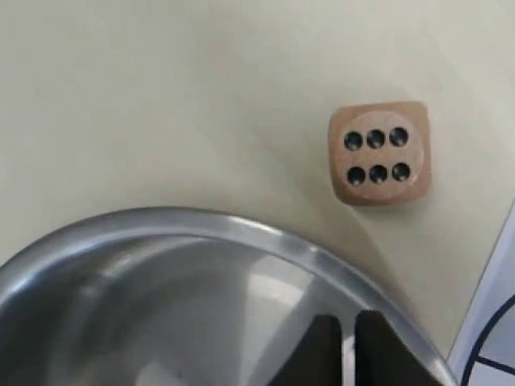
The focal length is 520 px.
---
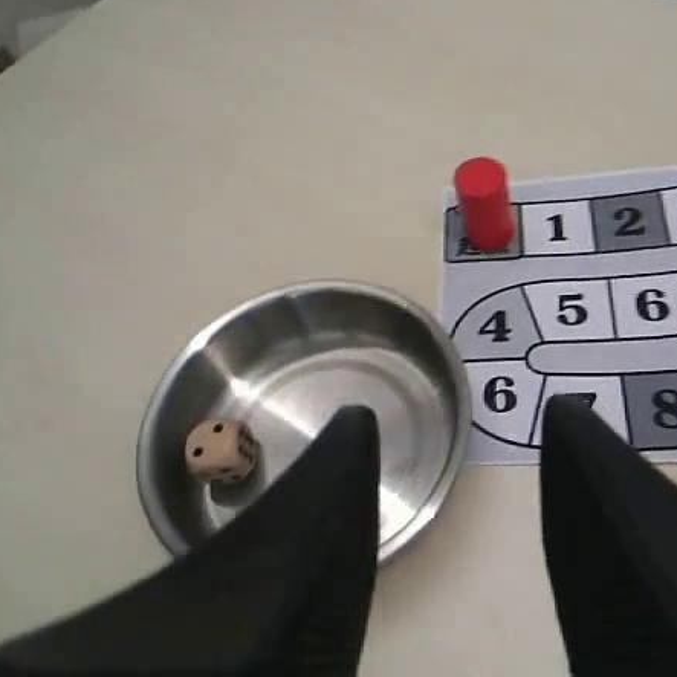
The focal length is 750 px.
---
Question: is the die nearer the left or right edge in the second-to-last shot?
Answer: right

